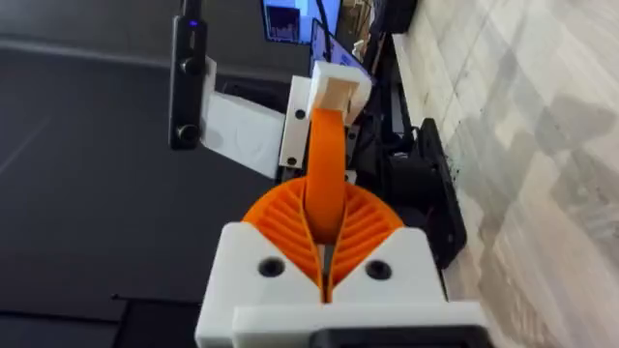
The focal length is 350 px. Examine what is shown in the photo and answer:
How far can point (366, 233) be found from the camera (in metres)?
0.15

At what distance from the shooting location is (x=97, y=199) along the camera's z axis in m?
2.43

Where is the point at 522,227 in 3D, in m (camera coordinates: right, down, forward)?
(0.165, 0.047, 0.279)

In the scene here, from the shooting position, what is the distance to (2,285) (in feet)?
6.73

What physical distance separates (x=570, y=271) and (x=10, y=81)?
3.97m

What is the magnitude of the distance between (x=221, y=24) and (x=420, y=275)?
3.17 metres

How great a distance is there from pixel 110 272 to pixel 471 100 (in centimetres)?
236.1

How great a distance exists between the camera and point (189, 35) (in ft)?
1.03

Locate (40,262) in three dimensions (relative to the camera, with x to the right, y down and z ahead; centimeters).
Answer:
(-166.2, 57.1, 214.6)

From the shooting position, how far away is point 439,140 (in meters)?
0.46

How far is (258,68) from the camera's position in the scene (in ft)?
10.83

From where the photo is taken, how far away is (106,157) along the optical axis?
2.64m

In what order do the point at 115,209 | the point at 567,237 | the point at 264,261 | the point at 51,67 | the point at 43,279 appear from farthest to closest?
the point at 51,67, the point at 115,209, the point at 43,279, the point at 567,237, the point at 264,261

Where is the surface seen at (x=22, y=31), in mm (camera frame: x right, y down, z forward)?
(-2523, -1195, 3064)

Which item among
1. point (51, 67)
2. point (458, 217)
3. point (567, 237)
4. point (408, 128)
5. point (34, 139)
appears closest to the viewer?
point (567, 237)

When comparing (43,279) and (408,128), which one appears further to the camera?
(43,279)

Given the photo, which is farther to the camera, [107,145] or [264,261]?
[107,145]

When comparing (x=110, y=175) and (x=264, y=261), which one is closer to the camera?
(x=264, y=261)

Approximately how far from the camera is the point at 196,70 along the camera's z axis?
12.57 inches

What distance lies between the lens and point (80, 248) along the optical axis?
2217 millimetres

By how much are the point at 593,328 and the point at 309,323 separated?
20.2cm

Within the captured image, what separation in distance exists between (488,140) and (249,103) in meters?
0.23

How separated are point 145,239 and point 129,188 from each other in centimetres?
43.4
